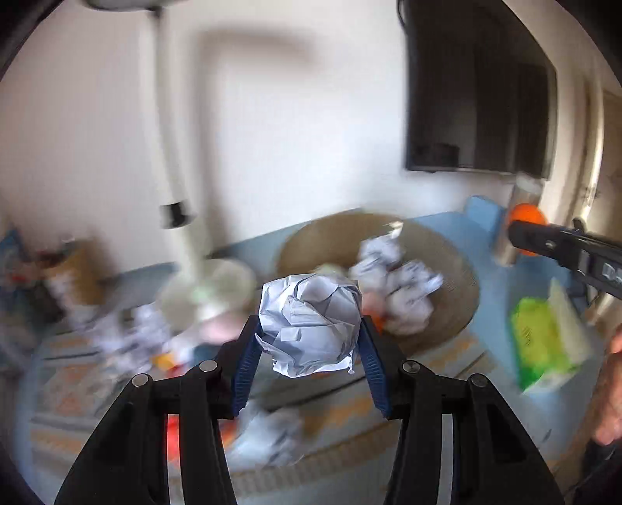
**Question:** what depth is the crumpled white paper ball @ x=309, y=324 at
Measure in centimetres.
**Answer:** 10.1 centimetres

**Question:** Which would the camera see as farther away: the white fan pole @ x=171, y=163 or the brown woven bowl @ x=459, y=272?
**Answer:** the brown woven bowl

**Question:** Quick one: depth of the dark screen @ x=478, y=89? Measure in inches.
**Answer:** 11.2 inches

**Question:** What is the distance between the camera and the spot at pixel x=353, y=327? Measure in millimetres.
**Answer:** 104 millimetres

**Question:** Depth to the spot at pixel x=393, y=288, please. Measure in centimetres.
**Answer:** 29.8 centimetres

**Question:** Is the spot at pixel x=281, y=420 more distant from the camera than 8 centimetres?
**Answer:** yes

